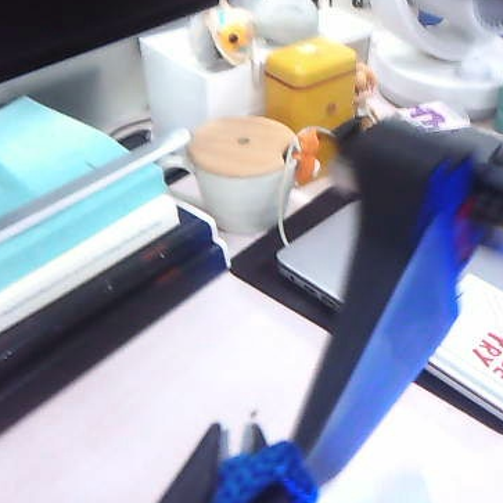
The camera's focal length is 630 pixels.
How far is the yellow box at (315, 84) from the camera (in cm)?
63.7
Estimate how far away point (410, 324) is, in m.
0.15
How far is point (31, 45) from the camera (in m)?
0.45
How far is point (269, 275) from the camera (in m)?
0.54
